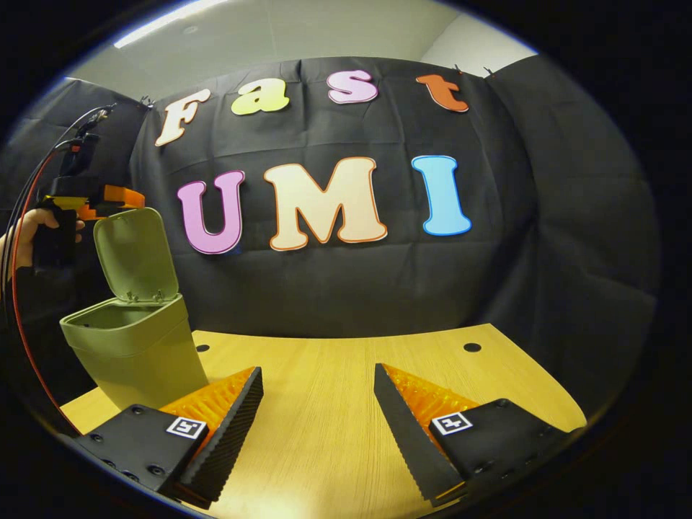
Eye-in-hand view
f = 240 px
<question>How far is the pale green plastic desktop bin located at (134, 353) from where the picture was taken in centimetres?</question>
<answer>19.3</answer>
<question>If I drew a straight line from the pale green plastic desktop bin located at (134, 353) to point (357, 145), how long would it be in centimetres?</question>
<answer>87.2</answer>
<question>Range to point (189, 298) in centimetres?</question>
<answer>75.6</answer>
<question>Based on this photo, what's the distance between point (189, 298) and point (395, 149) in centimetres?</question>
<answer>101.7</answer>
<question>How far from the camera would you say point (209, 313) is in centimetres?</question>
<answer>76.0</answer>
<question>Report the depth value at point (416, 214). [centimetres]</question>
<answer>73.2</answer>
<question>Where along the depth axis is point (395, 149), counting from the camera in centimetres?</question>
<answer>71.9</answer>
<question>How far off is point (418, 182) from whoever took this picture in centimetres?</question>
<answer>72.5</answer>
